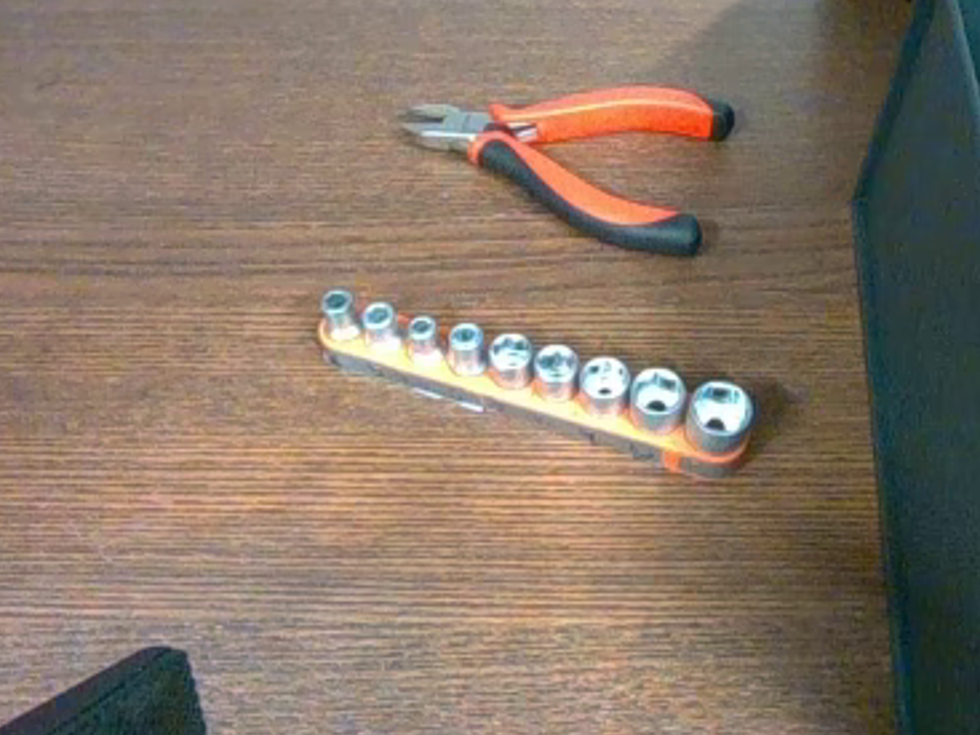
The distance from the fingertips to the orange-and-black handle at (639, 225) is 19 centimeters.
